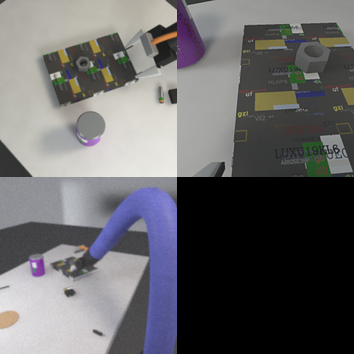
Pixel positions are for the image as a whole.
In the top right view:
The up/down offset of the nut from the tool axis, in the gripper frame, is 6.5 cm up.
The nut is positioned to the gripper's right.
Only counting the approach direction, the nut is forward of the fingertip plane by 9.1 cm.
